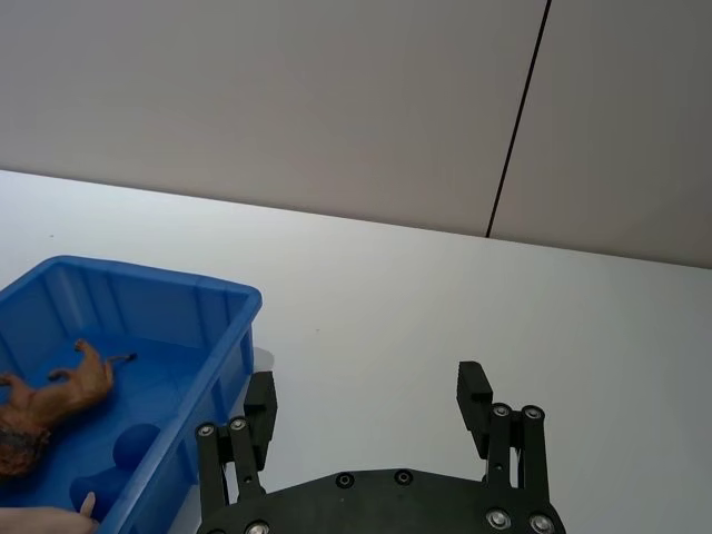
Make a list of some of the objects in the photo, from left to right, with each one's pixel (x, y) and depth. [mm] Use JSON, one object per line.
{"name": "beige animal figurine", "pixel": [30, 416], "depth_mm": 272}
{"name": "blue rounded object", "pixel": [107, 485], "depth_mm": 251}
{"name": "blue rounded object", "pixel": [131, 446], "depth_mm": 273}
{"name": "blue plastic bin", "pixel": [190, 335], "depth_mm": 359}

